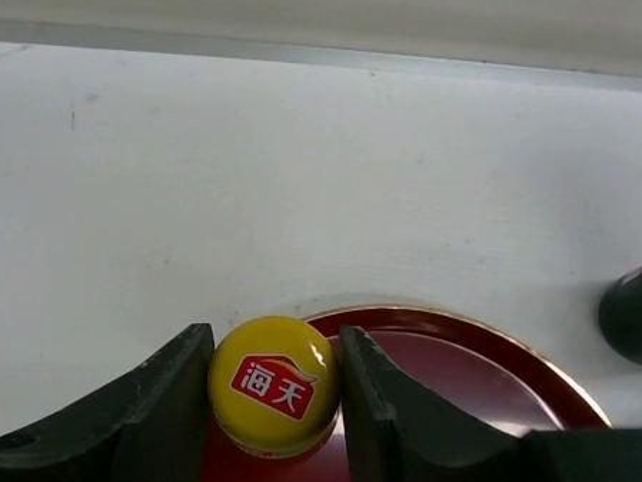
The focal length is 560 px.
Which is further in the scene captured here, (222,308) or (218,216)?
(218,216)

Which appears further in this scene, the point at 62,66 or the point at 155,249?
the point at 62,66

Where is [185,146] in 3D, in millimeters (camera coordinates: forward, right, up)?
(403, -98, 68)

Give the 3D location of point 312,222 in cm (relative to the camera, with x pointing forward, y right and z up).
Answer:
(39.0, -0.6, 1.3)

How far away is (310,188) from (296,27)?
5.67 inches

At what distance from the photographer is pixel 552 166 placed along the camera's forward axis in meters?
0.430

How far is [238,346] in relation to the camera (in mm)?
134

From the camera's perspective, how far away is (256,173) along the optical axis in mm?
400

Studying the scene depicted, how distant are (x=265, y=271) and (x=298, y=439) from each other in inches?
9.77

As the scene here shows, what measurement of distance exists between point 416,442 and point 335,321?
0.890 feet

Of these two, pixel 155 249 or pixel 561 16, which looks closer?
pixel 155 249

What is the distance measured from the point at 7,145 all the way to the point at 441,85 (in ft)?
1.074

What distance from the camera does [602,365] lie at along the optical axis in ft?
1.217

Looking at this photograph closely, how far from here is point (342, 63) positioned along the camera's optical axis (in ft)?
1.473

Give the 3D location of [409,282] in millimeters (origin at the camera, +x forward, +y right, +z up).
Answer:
(380, 60, -28)

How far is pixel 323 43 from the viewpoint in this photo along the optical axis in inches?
18.13

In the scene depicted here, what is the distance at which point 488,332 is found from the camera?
13.53 inches

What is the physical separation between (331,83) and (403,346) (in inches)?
8.31

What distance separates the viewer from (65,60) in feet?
1.386

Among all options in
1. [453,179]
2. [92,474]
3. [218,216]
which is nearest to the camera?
[92,474]

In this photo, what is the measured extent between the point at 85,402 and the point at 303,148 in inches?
13.34

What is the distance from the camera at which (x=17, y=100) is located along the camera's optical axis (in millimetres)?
405

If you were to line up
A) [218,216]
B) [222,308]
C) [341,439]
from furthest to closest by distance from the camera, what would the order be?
[218,216] → [222,308] → [341,439]
